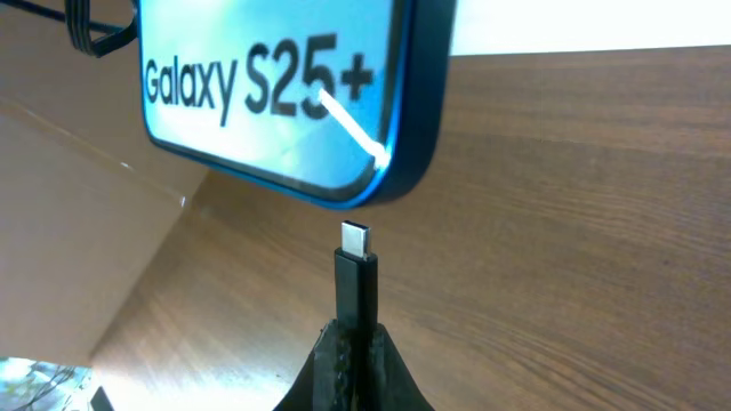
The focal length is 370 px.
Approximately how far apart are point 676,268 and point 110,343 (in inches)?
36.77

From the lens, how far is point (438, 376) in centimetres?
40.0

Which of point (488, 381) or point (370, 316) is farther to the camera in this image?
point (488, 381)

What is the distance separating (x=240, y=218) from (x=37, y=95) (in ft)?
1.33

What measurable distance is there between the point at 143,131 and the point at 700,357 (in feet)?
2.99

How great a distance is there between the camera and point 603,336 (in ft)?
1.12

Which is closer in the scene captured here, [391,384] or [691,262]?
[391,384]

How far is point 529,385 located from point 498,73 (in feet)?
1.42

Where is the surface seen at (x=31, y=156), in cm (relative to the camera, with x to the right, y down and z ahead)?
(-59.2, -8.5, 65.7)

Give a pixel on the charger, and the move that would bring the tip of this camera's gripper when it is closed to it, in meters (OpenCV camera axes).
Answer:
(355,284), offset (-0.001, -0.016, -0.010)

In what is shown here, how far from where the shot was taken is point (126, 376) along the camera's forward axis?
0.67m

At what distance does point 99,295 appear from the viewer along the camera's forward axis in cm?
78.0

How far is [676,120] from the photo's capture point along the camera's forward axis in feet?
1.31

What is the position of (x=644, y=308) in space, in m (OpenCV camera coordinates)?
(0.259, 0.096, 0.337)

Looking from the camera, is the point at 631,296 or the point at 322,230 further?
the point at 322,230

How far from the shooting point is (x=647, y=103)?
1.396ft

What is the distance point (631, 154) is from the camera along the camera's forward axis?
16.05 inches

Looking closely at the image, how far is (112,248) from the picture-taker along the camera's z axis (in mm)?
778
